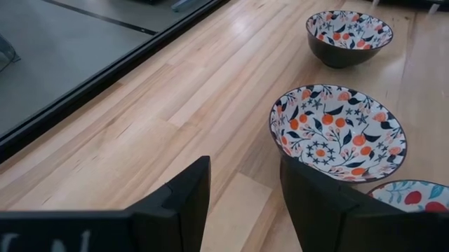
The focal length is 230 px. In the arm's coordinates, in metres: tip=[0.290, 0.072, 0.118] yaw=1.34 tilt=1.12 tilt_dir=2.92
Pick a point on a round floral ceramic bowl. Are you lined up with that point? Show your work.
Round floral ceramic bowl: at (335, 129)
Spot straight below the gripper: (241, 249)
Offset right in the picture ≈ 0.113 m
Offset up in the picture ≈ 0.117 m
Picture right, in the arm's axes = (cos(yaw), sin(yaw)) = (cos(1.34), sin(1.34)) = (0.229, 0.973)
Picture up, in the arm's axes = (-sin(yaw), cos(yaw)) = (-0.973, 0.229)
Move = offset right × picture right + offset up × picture up = 0.113 × (0.229, 0.973) + 0.117 × (-0.973, 0.229) = (-0.088, 0.137) m
Goal = tip + move = (0.290, 0.072) + (-0.088, 0.137) = (0.202, 0.209) m
Length of the move = √((-0.088)² + 0.137²) = 0.163 m
Lined up (within 0.02 m)? 0.163 ≥ 0.02, so no
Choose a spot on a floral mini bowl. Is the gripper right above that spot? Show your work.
Floral mini bowl: at (349, 35)
Spot straight below the gripper: (241, 249)
Offset right in the picture ≈ 0.195 m
Offset up in the picture ≈ 0.312 m
Picture right, in the arm's axes = (cos(yaw), sin(yaw)) = (cos(1.34), sin(1.34)) = (0.229, 0.973)
Picture up, in the arm's axes = (-sin(yaw), cos(yaw)) = (-0.973, 0.229)
Move = offset right × picture right + offset up × picture up = 0.195 × (0.229, 0.973) + 0.312 × (-0.973, 0.229) = (-0.259, 0.261) m
Goal = tip + move = (0.290, 0.072) + (-0.259, 0.261) = (0.031, 0.333) m
Length of the move = √((-0.259)² + 0.261²) = 0.368 m
Lined up (within 0.02 m)? 0.368 ≥ 0.02, so no
